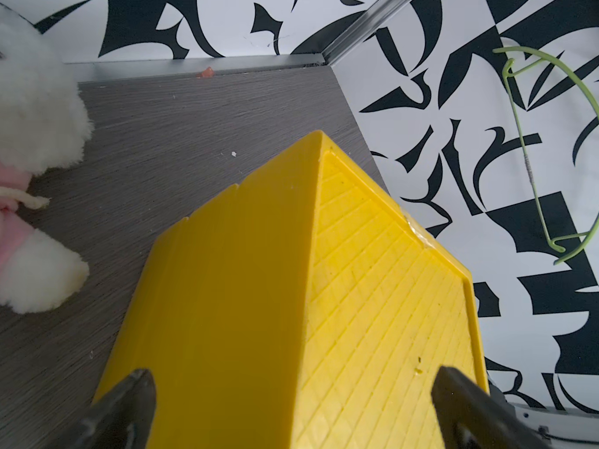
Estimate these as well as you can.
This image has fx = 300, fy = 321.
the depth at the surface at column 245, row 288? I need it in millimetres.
Approximately 151 millimetres
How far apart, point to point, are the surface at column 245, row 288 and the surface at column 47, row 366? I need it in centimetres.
Approximately 18.8 centimetres
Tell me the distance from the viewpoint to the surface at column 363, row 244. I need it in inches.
Approximately 7.2 inches
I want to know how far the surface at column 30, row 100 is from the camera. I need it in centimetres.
Approximately 17.6 centimetres
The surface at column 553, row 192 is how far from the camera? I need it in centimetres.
Approximately 61.7 centimetres
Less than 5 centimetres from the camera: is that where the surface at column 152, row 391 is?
No
